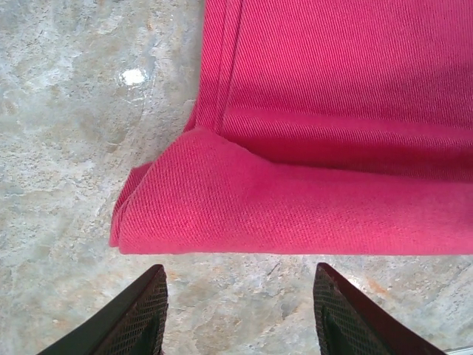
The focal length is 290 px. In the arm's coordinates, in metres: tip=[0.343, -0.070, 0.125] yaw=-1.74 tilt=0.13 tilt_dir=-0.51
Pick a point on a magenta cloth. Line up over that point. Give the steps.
Magenta cloth: pixel (326, 142)
Spot straight below the gripper: (236, 229)
Gap right in the picture ≈ 0.060 m
Gap up in the picture ≈ 0.024 m
Picture right, in the arm's axes = (cos(yaw), sin(yaw)) = (cos(-1.74), sin(-1.74)) = (-0.168, -0.986)
Picture up, in the arm's axes = (-sin(yaw), cos(yaw)) = (0.986, -0.168)
Move = gap right × picture right + gap up × picture up = 0.060 × (-0.168, -0.986) + 0.024 × (0.986, -0.168) = (0.014, -0.063) m
New position = tip + move = (0.343, -0.070) + (0.014, -0.063) = (0.357, -0.133) m
Distance to move = √(0.014² + (-0.063)²) = 0.065 m
Lined up before the move (within 0.02 m)? 0.065 ≥ 0.02, so no
